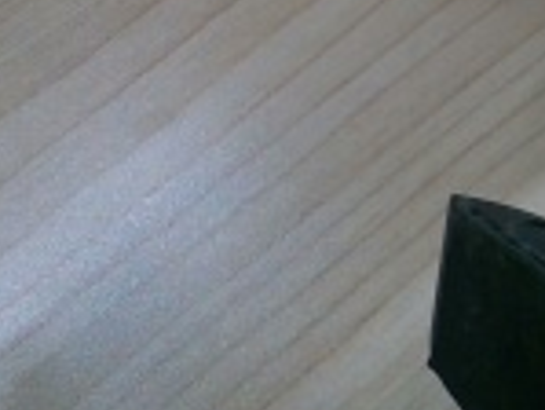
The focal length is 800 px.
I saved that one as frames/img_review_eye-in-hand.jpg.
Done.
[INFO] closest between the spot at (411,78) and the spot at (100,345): The spot at (100,345)
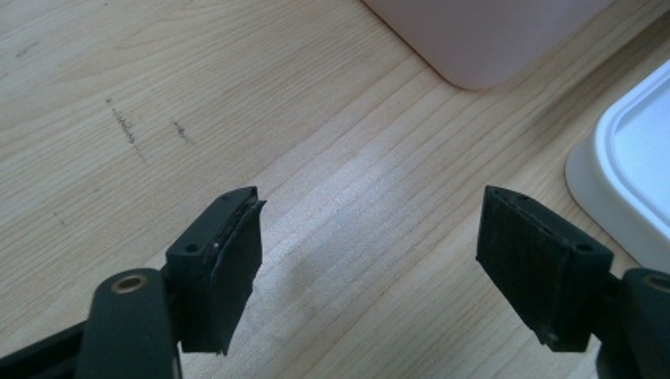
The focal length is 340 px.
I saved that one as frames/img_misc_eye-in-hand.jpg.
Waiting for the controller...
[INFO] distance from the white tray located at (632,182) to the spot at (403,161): 0.083 meters
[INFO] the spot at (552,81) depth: 0.168 meters
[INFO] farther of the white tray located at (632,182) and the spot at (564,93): The spot at (564,93)
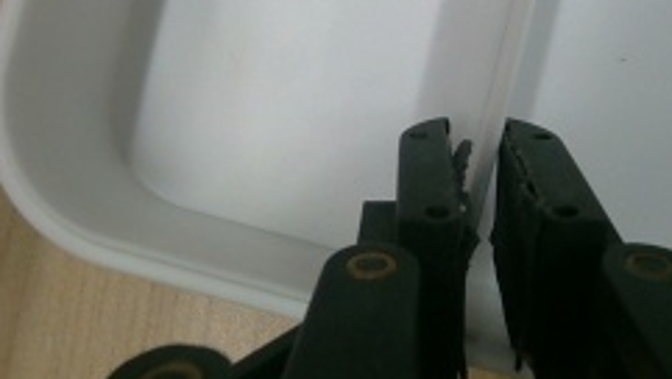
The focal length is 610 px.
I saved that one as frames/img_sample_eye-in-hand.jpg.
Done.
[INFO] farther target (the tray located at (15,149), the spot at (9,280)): The spot at (9,280)
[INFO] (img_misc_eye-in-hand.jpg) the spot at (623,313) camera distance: 0.061 meters
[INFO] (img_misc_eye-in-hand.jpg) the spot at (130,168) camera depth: 0.156 meters
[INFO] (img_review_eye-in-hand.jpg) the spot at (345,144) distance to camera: 0.162 meters
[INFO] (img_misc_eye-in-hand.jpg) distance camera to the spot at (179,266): 0.068 meters
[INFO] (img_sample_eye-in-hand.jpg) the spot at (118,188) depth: 0.121 meters
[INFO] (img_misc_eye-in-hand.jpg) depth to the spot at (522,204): 0.085 meters
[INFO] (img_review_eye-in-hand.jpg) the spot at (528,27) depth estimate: 0.178 meters
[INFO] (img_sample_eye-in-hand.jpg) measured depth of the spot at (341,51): 0.119 meters
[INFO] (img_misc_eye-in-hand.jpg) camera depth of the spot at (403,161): 0.156 meters
